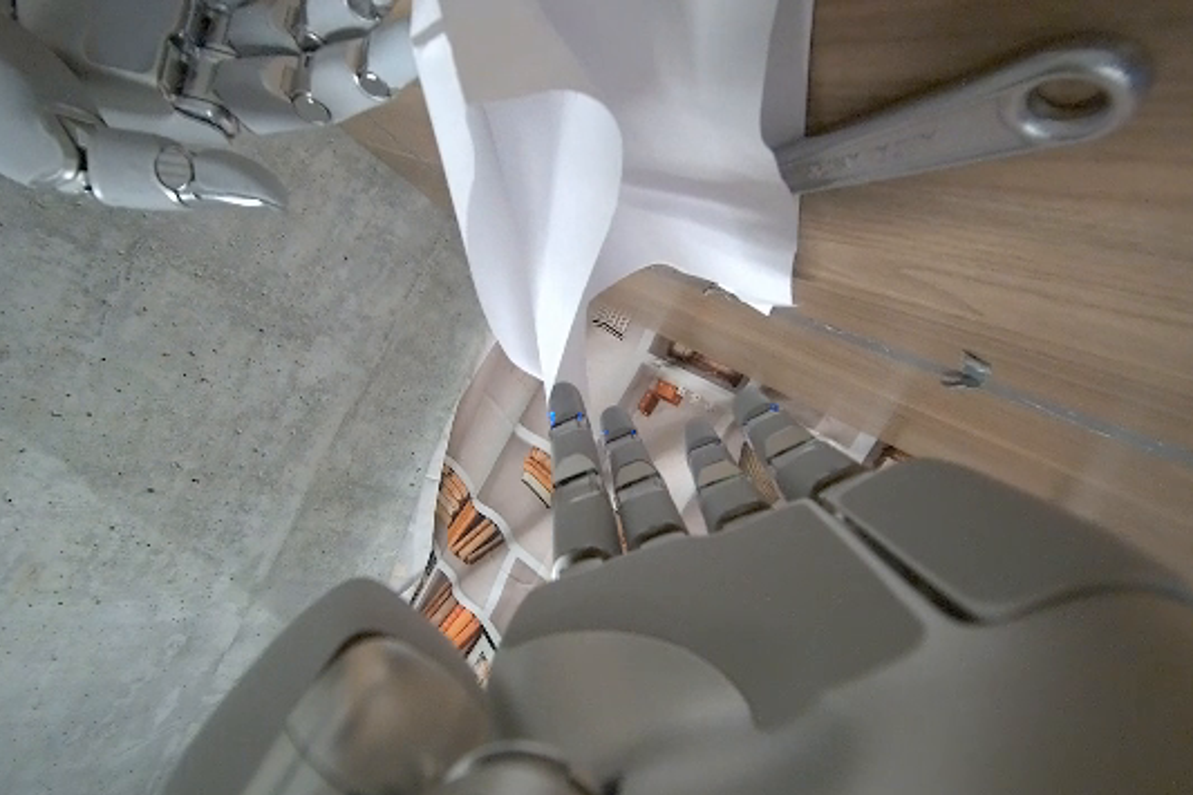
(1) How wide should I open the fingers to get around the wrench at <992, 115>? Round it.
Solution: about 2 cm
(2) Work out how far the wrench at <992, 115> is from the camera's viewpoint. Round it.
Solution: about 12 cm
